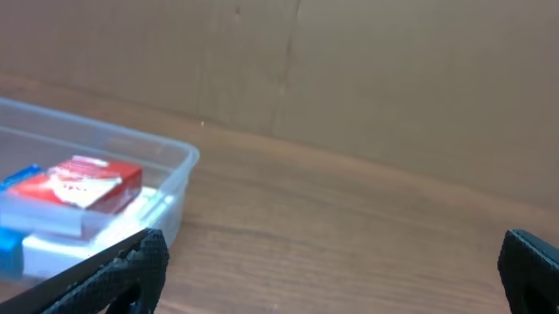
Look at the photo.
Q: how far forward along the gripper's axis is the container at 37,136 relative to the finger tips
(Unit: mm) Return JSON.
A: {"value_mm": 268}
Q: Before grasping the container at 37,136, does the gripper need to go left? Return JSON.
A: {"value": true}
